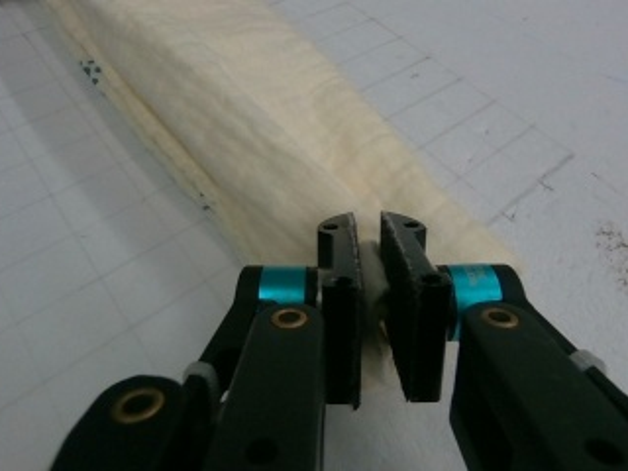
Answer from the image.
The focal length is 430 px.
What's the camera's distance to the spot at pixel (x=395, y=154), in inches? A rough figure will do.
Close to 5 in.
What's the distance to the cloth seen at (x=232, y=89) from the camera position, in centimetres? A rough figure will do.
Maybe 13 cm.
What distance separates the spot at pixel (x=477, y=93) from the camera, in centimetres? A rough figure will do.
Roughly 19 cm.
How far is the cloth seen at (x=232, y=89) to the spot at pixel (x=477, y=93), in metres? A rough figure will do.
Approximately 0.11 m.
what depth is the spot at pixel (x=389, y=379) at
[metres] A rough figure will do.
It's 0.11 m away.
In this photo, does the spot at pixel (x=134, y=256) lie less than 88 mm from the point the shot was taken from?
No.
